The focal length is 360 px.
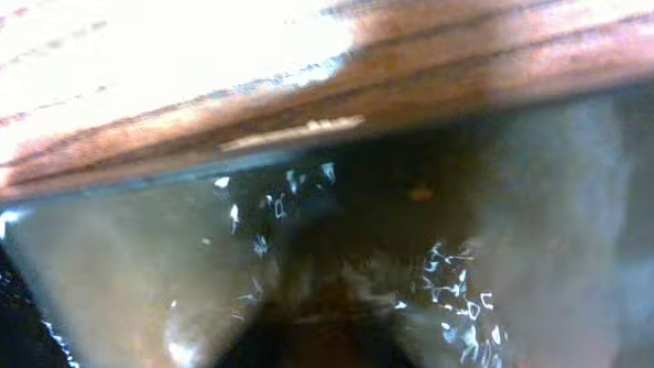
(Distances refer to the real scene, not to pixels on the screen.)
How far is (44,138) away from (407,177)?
93 mm

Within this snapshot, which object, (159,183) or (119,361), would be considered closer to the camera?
(159,183)

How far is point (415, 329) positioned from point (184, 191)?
0.072 m

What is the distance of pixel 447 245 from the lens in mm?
90

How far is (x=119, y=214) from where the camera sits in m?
0.094

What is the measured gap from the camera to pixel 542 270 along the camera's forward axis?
0.090m

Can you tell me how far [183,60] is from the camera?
79mm

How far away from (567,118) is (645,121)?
15mm

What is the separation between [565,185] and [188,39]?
0.091 meters

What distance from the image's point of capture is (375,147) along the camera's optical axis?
0.082 meters

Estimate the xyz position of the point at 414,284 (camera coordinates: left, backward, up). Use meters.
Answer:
(-0.023, -0.093, -0.026)

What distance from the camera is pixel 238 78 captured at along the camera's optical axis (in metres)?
0.080

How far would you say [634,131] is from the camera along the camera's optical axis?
77 mm

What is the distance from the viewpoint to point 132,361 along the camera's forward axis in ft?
0.364

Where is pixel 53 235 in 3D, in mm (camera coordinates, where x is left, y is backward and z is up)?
(77, -97, -14)

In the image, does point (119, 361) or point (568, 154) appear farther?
point (119, 361)

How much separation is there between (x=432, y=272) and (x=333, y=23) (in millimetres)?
64

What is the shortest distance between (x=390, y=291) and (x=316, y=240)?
0.078 ft

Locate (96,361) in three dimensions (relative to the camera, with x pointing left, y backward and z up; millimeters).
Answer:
(75, -112, -58)

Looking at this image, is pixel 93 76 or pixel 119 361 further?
pixel 119 361

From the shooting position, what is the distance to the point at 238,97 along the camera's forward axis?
8.1 centimetres
